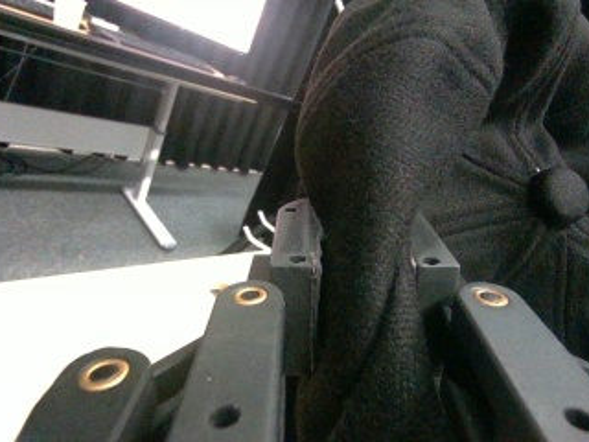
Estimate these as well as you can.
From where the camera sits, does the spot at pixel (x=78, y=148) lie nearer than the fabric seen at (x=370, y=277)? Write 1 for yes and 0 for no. 0
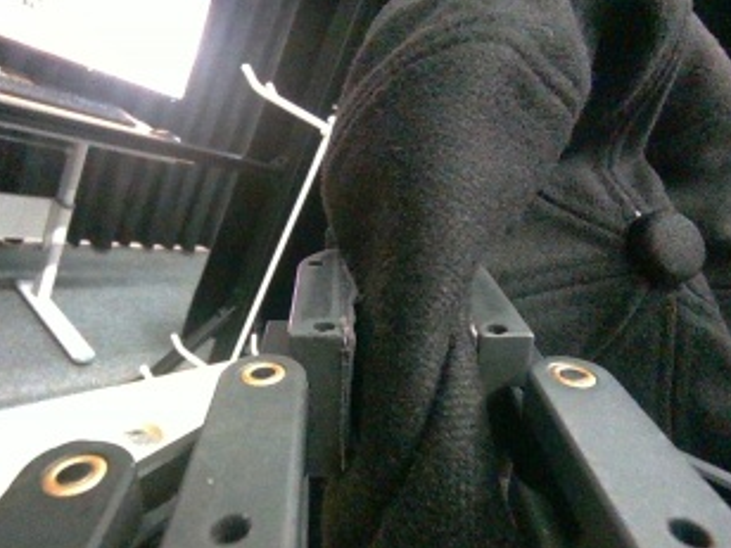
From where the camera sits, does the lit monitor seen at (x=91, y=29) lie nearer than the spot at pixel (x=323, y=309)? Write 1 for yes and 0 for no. 0
